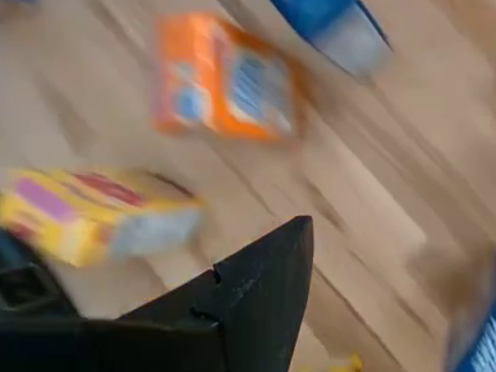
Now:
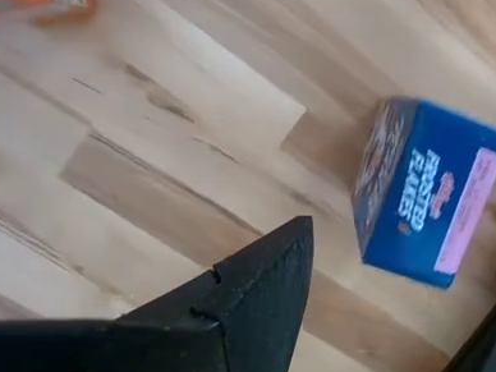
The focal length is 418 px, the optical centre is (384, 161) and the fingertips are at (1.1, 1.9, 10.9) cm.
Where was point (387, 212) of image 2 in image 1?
[465, 363]
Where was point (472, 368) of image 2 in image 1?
out of view
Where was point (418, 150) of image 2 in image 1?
[495, 318]
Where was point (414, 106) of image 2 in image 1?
out of view
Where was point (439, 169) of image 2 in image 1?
out of view
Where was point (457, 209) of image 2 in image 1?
out of view
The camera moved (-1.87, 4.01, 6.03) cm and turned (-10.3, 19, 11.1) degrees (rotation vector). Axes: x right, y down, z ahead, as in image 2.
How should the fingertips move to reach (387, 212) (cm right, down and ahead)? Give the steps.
Same point in image 1: (465, 363)
Lens distortion: small
Corrected for the turn = (465, 363) rotated by (10.3, -19, -11.1) degrees = (352, 269)
Disparity in y = 269 − 212 = 57 px
Pixels from centre = 269 − 161 = 108 px
Depth = (focal length × move down − pixels from centre × move ahead) ÷ disparity = (418 × 4.01 − 108 × 6.03) ÷ 57 = (1676.18 − 651.24) ÷ 57 = 1024.94 ÷ 57 = 18.0 cm
Right of the camera = (x − centre x) × depth ÷ focal length = (387 − 384) × 18.0 ÷ 418 = 0.1 cm
Down from the camera = (y − centre y) × depth ÷ focal length = (212 − 161) × 18.0 ÷ 418 = 2.2 cm
From the fingertips = (right, down, depth) − fingertips = (0.1, 2.2, 18.0) − (1.1, 1.9, 10.9) = (-1.0, 0.3, 7.1) cm
Would closing now pinch that exact spot? no
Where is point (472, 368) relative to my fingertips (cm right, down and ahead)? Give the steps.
Same point in image 1: out of view, so can't triangulate
Estimated depth ≈ 31.1 cm
Right of the camera ≈ 6.6 cm
Down from the camera ≈ 15.6 cm
From the fingertips = (right, down, depth) − fingertips = (6.6, 15.6, 31.1) − (1.1, 1.9, 10.9) = (5.5, 13.7, 20.2) cm
Would closing now pinch that exact spot? no
